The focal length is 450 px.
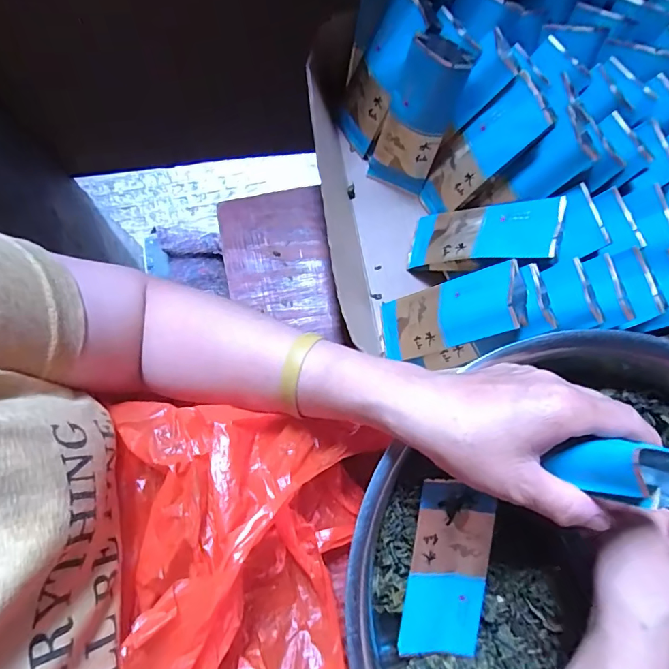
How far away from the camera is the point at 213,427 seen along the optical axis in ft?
0.907

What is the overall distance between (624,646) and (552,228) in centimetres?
26.7

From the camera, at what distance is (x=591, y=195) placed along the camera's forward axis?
350mm

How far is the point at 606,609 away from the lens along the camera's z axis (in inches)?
9.74

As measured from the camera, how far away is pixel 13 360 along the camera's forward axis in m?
0.233

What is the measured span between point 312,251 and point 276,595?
283 mm

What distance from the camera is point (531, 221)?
1.169 feet

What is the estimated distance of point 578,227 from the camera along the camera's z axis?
344mm

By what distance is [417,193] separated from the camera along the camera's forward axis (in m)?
0.436

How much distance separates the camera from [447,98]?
14.45 inches

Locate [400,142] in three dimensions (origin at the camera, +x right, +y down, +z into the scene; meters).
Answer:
(0.058, -0.168, 0.395)

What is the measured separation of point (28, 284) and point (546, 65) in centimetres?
40.1

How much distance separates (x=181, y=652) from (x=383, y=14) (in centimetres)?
46.8

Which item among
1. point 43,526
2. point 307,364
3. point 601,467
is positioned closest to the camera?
point 43,526

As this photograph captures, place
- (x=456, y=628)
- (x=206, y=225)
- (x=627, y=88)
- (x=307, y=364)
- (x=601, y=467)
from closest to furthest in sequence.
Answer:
(x=601, y=467)
(x=307, y=364)
(x=456, y=628)
(x=627, y=88)
(x=206, y=225)

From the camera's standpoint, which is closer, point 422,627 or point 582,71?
point 422,627

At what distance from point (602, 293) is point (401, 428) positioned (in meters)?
0.185

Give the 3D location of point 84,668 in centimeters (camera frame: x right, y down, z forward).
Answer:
(-12.5, 16.7, 22.6)

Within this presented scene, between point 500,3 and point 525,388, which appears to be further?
point 500,3

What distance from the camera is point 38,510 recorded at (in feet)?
0.690

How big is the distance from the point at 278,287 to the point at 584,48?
31.8 cm

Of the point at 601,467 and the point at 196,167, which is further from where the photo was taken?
the point at 196,167

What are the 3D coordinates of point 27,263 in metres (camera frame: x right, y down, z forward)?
(-0.169, -0.039, 0.248)
